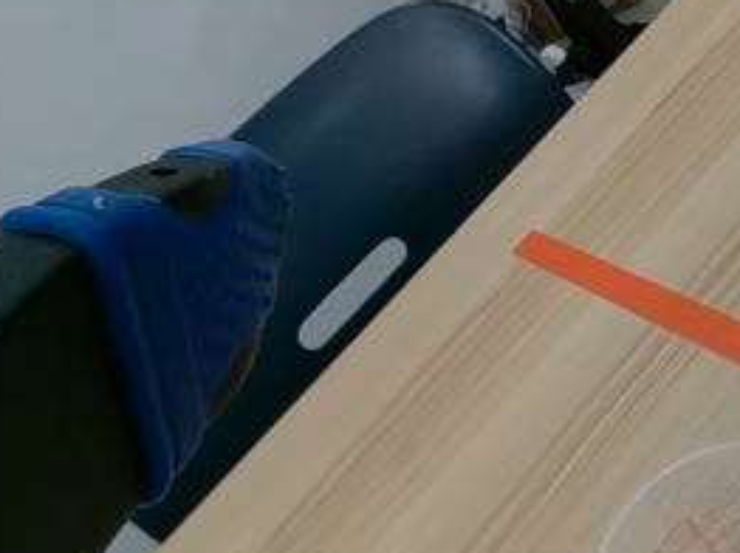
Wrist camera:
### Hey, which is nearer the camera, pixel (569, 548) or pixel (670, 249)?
Pixel (569, 548).

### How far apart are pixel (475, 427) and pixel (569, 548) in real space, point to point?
105 mm.

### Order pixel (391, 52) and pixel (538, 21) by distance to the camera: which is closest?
Pixel (391, 52).

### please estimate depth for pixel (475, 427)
575 mm.

